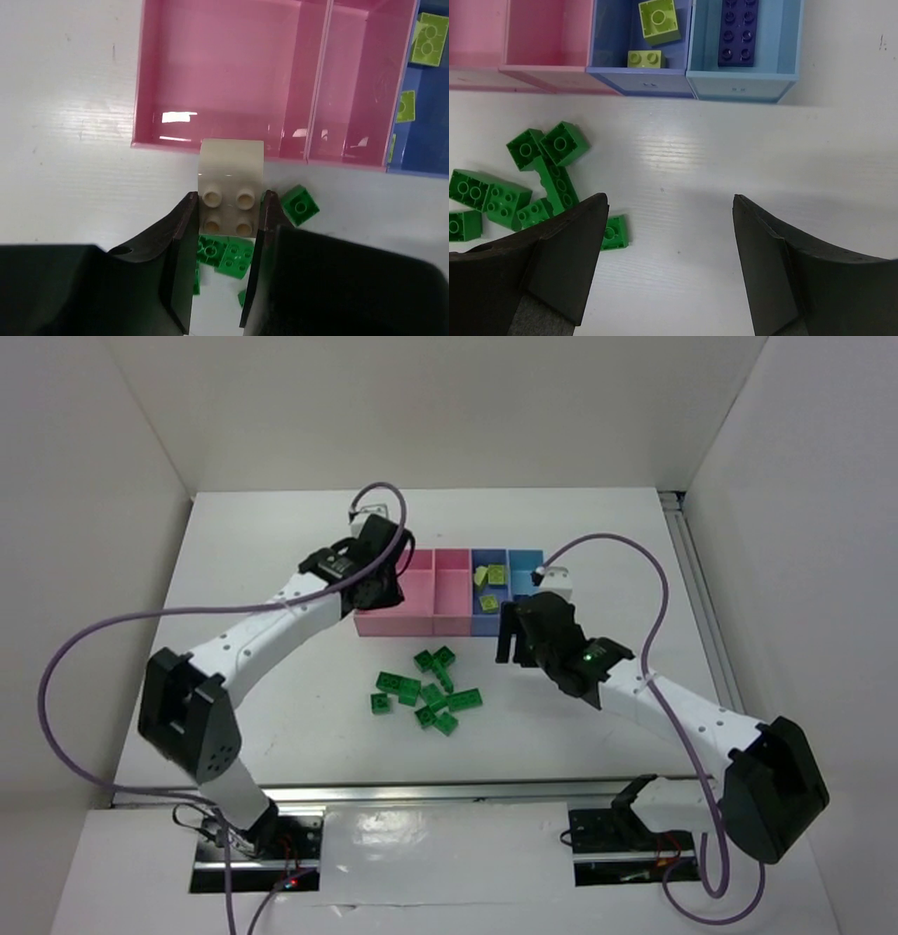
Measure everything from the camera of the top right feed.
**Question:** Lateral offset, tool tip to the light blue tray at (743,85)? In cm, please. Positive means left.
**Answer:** -5

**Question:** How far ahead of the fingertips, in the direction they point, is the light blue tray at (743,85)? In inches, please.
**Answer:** 4

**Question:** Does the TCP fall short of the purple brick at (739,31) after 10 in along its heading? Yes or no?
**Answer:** no

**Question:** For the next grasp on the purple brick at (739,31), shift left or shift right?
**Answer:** right

